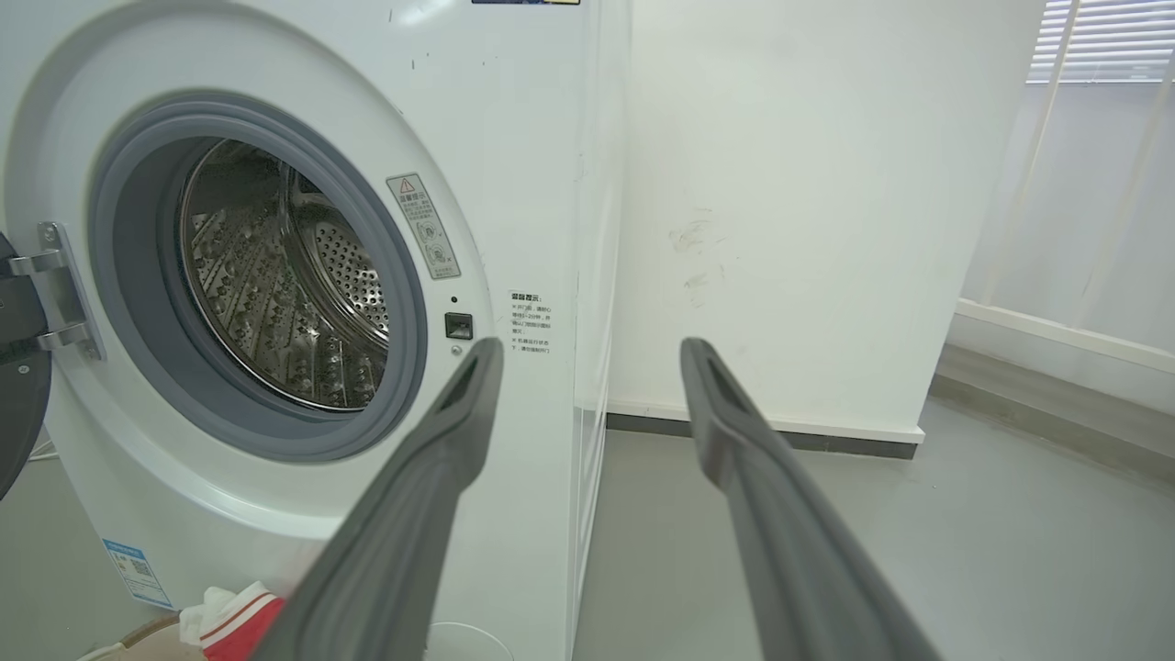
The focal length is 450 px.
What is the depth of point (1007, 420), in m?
1.13
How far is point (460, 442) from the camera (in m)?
0.08
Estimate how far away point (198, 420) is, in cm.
46.0
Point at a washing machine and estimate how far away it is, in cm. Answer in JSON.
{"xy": [418, 221], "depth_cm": 34.5}
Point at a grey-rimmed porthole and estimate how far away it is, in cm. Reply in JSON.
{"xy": [254, 274], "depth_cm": 70.9}
